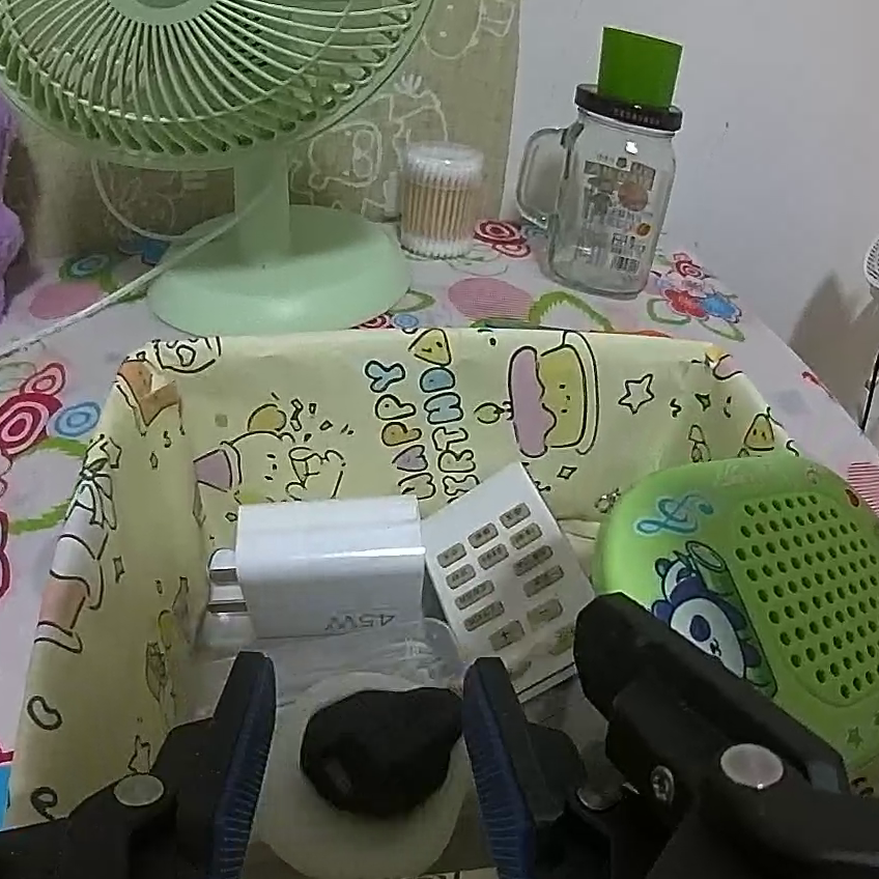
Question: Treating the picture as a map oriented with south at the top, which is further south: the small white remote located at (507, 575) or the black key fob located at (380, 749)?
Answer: The small white remote.

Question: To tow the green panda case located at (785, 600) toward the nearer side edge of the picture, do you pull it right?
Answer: Yes.

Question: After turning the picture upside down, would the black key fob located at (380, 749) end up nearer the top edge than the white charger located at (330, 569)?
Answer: Yes.

